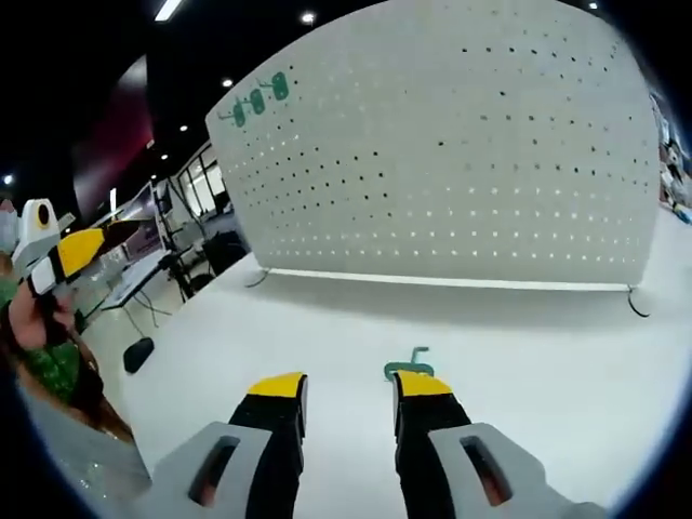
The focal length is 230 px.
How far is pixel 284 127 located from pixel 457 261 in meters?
0.29

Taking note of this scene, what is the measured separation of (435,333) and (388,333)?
0.05m

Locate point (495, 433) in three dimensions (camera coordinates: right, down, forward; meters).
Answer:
(0.043, 0.049, 0.044)

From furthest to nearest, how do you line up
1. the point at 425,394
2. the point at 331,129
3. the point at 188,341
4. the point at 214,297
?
the point at 214,297 > the point at 188,341 > the point at 331,129 > the point at 425,394

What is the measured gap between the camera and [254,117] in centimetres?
27.5

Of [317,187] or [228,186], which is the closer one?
[317,187]

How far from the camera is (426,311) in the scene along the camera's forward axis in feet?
0.84

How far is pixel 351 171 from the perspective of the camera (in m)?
0.26

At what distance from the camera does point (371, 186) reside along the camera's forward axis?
264mm

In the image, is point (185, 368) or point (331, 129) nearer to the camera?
point (331, 129)

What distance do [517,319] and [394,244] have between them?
182 millimetres

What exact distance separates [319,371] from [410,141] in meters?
0.26

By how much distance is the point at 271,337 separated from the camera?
288 millimetres

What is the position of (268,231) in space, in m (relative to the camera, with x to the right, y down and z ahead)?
(-0.151, -0.067, 0.405)

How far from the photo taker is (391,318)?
264mm

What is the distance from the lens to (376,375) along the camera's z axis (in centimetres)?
20.1

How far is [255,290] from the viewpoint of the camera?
1.392ft
